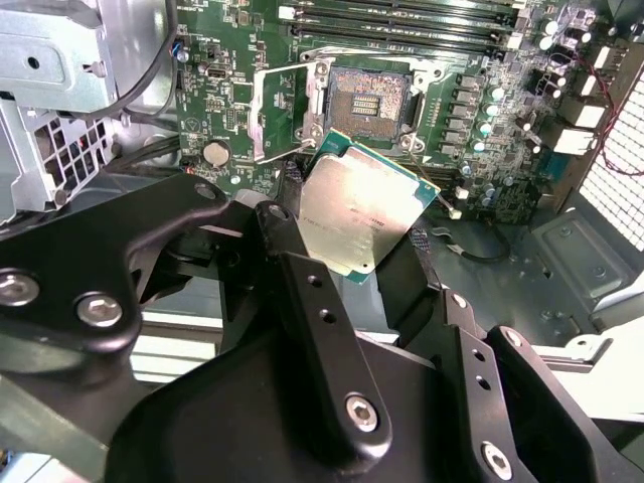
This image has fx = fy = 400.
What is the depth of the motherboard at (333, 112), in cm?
28.6
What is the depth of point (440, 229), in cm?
34.0
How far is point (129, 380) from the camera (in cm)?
6.4
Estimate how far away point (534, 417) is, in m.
0.10
